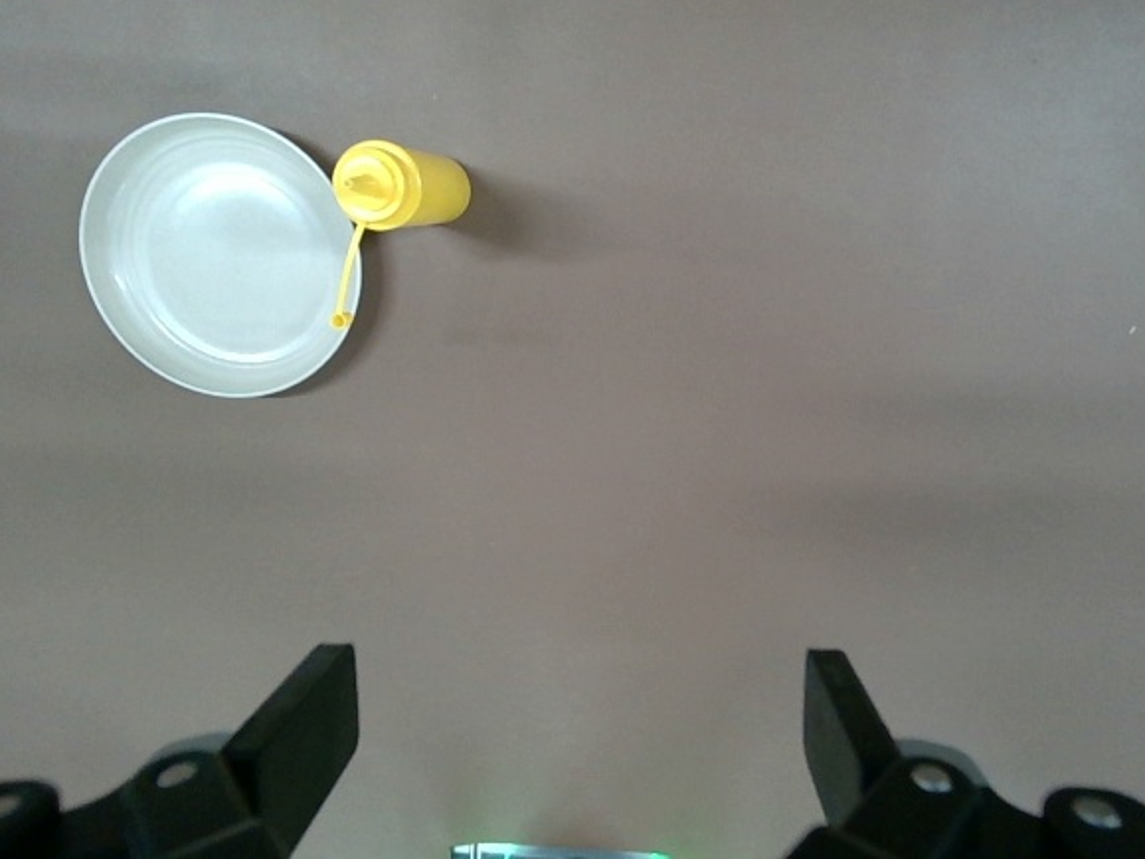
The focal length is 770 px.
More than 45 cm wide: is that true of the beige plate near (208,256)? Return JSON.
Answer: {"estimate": false}
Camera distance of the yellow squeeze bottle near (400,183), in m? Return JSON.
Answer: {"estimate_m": 0.401}
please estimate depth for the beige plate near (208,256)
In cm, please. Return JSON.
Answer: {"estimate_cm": 55.4}
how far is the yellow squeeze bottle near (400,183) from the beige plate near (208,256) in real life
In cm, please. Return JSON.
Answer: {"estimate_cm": 24.3}
